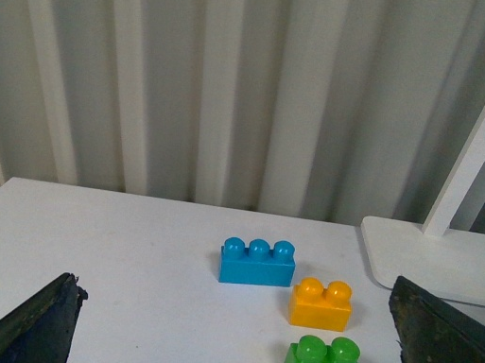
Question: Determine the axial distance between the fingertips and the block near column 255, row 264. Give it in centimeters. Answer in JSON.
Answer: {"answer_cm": 31.3}

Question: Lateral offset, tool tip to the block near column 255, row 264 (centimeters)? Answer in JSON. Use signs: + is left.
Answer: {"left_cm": -6.8}

